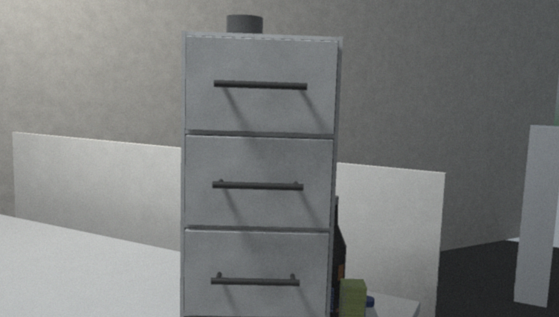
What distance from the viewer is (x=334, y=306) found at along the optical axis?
42.88 inches

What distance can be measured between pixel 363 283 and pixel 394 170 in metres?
0.663

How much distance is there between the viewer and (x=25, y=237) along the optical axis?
1.698 m

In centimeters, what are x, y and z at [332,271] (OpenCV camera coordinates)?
(11.9, 25.3, 107.7)

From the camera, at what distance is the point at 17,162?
2.265m

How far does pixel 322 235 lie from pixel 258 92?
0.825ft

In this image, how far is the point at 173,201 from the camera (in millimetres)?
1878

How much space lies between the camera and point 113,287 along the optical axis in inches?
50.93

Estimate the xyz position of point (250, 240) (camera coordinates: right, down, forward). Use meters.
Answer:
(-0.047, 0.133, 0.780)

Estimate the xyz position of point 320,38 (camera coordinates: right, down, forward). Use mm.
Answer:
(63, -188, 752)

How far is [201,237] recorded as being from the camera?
2.552 ft

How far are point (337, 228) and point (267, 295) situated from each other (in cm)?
33.8

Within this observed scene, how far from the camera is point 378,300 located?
1.263 m

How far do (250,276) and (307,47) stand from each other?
376mm

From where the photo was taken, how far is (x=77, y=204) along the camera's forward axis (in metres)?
2.116

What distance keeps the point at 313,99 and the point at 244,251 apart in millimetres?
268

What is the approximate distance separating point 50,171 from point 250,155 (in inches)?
67.71

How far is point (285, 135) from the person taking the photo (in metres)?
0.771
